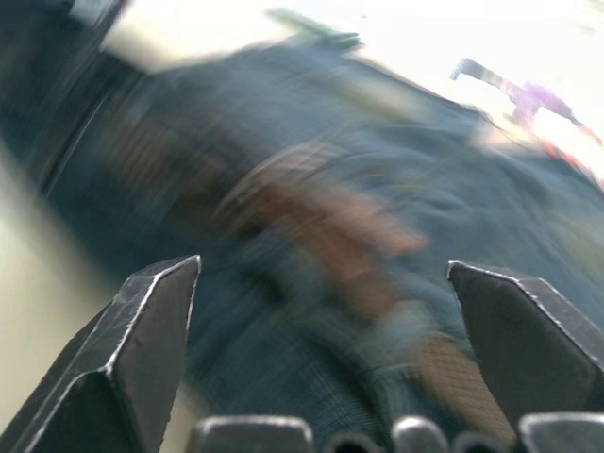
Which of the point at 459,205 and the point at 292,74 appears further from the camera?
the point at 292,74

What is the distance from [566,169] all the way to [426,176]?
197 millimetres

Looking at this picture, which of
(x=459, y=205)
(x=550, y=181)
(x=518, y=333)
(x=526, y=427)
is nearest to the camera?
(x=526, y=427)

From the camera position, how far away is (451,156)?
0.317 m

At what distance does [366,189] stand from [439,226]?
53 millimetres

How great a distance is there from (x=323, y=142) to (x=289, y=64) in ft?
0.634

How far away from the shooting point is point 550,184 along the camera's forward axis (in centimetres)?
32.7

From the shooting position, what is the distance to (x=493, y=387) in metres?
0.083

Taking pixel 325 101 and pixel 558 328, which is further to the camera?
pixel 325 101

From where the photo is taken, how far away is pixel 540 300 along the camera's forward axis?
0.071 m

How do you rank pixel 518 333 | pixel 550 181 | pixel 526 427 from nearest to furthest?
pixel 526 427 → pixel 518 333 → pixel 550 181

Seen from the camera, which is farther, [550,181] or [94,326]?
[550,181]

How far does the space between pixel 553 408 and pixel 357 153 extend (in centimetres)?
24.3

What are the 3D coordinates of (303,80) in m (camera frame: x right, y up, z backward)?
(-0.002, 0.161, -0.410)

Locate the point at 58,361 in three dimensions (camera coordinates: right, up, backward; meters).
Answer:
(-0.041, -0.022, -0.060)

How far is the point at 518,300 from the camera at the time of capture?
2.95 inches

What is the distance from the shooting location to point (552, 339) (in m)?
0.066

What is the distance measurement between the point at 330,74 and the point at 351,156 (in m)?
0.212

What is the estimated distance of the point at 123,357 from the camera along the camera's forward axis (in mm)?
60

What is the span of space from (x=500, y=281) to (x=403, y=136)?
0.274 m

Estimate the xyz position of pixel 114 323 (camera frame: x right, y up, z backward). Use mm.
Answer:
(-34, -17, -65)

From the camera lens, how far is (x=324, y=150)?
0.286 m

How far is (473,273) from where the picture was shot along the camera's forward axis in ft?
0.308
